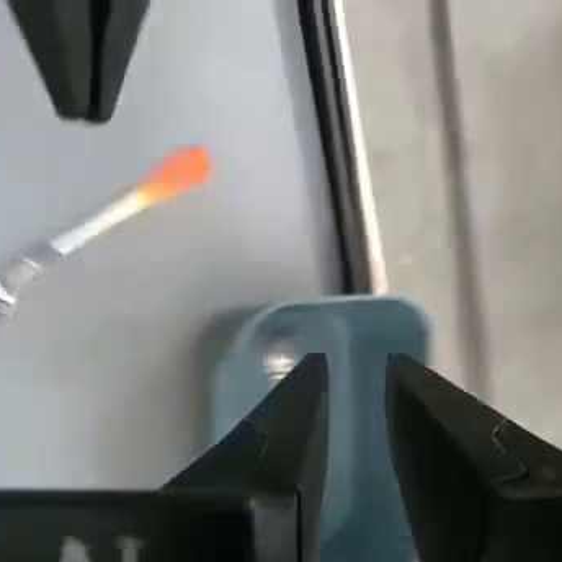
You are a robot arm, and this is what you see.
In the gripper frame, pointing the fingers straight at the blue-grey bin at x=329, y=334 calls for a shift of 2 mm to the left and 120 mm down.
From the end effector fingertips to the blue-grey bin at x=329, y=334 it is 301 mm.
